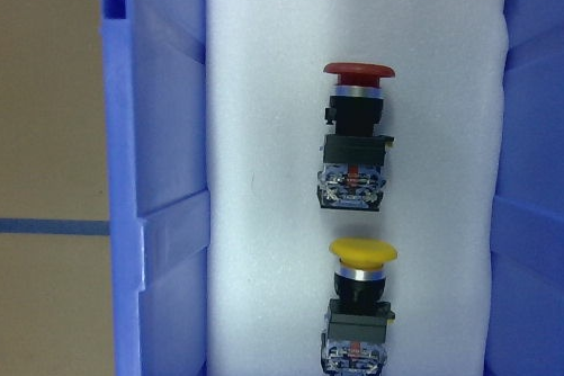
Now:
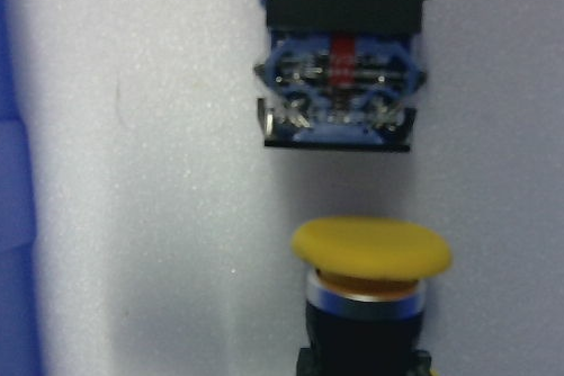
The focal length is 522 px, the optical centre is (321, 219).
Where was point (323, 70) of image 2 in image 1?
[345, 179]
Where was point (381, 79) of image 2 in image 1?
[367, 182]
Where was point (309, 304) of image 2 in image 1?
[335, 274]
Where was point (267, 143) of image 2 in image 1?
[321, 206]
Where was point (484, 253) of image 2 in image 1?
[418, 256]
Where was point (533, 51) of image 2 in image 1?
[438, 165]
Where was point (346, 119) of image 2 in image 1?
[353, 198]
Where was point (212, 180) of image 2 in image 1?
[292, 219]
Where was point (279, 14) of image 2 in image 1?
[328, 157]
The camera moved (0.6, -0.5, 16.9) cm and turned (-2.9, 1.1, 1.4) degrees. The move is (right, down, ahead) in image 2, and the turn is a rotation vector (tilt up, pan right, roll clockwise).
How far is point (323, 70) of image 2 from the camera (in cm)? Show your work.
In image 1: (345, 179)
Lens distortion: small
Without the rotation = (345, 179) rotated by (2.9, -1.1, -1.4) degrees = (334, 152)
Shift in y = 152 - 70 = 82 px
Pixels from centre = 152 - 219 = -67 px
Depth = (focal length · move down - pixels from centre · move ahead) / shift = (522 · (-0.5) - (-67) · 16.9) / 82 = (-261 - (-1132.3)) / 82 = 871.3 / 82 = 10.6 cm
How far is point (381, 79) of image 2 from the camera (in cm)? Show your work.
In image 1: (367, 182)
Lens distortion: small
Without the rotation = (367, 182) rotated by (2.9, -1.1, -1.4) degrees = (356, 154)
Shift in y = 154 - 79 = 75 px
Pixels from centre = 154 - 219 = -65 px
Depth = (focal length · move down - pixels from centre · move ahead) / shift = (522 · (-0.5) - (-65) · 16.9) / 75 = (-261 - (-1098.5)) / 75 = 837.5 / 75 = 11.2 cm
